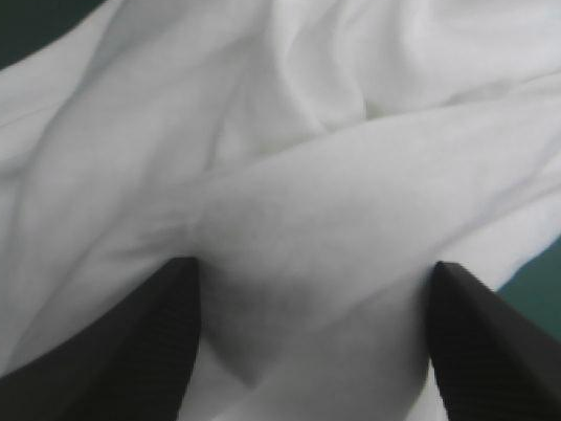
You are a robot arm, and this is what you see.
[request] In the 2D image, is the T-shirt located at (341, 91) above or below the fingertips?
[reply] above
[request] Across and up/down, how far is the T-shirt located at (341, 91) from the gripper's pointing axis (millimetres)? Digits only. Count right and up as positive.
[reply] 6, 45
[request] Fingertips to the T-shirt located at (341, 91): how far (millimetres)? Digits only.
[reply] 49
